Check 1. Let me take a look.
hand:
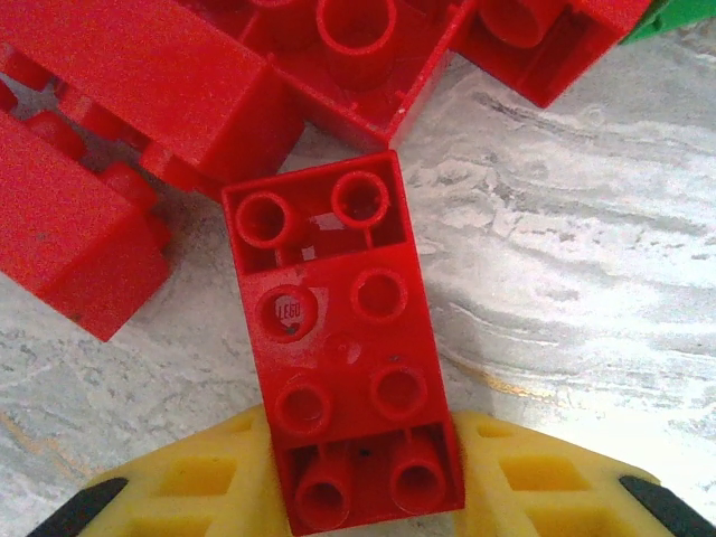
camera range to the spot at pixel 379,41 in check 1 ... 0.068m.
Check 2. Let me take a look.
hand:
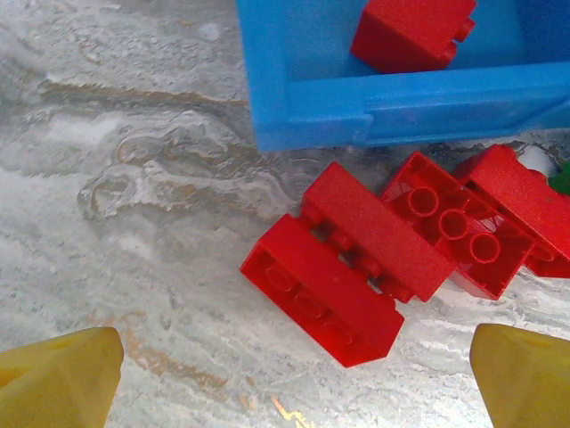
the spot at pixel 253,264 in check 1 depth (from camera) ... 0.078m.
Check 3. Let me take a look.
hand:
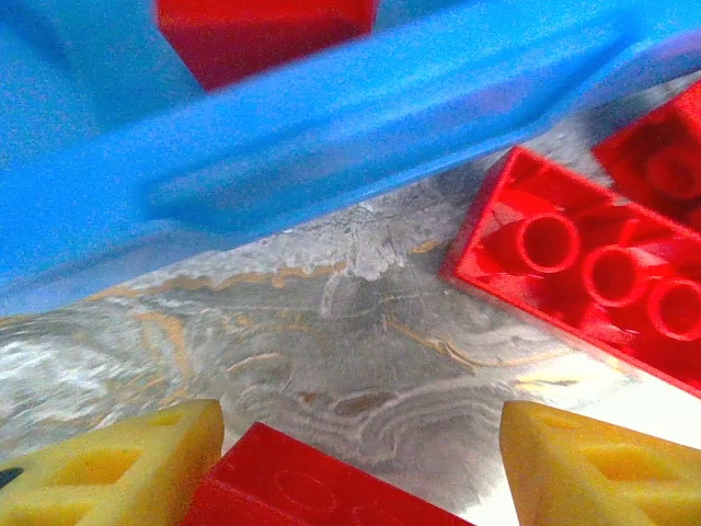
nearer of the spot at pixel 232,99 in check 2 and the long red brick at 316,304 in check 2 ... The long red brick at 316,304 in check 2.
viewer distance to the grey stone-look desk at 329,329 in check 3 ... 0.112m.
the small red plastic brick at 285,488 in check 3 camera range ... 0.073m.
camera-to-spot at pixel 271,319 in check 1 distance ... 0.075m.
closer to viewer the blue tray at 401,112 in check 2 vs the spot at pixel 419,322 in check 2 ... The blue tray at 401,112 in check 2.
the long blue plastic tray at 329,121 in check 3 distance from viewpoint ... 0.060m.
